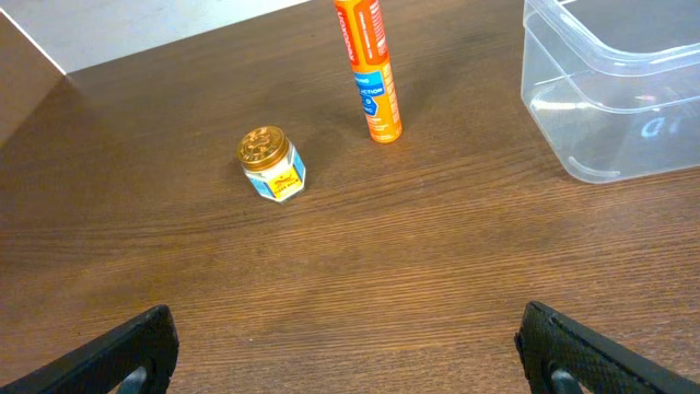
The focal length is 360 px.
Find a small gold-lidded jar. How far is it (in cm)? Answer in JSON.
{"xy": [269, 164], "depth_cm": 26.2}
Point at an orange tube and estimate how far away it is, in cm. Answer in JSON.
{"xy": [366, 71], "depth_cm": 25.4}
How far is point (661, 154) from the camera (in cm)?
20.8
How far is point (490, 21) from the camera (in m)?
0.382
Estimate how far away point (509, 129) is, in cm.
28.1
